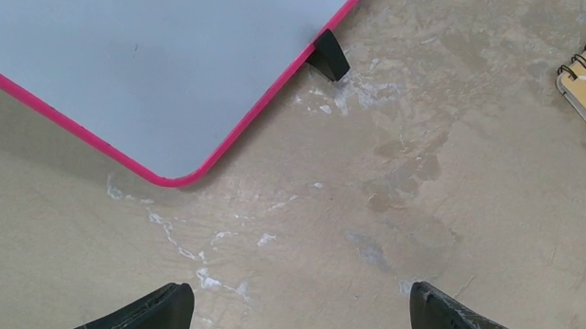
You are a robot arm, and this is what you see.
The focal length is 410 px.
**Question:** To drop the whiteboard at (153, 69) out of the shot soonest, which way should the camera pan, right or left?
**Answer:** right

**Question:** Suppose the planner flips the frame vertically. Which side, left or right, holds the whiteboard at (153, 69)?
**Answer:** left

